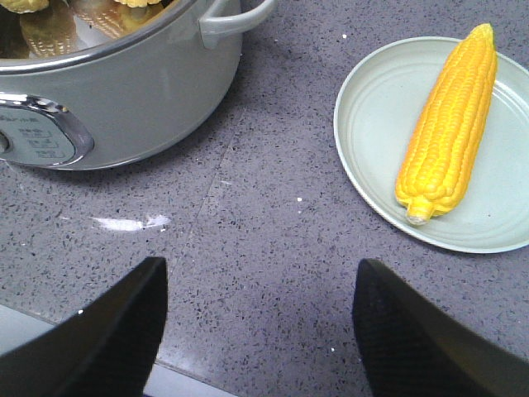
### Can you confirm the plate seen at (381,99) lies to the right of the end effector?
yes

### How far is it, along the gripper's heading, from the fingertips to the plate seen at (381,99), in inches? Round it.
about 11in

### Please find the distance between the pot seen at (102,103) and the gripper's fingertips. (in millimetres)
about 177mm

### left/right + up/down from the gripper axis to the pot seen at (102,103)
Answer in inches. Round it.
4in left, 1in up

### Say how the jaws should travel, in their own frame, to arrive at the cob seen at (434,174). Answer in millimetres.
122mm right, 26mm down, 174mm forward

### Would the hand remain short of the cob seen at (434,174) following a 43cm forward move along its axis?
no

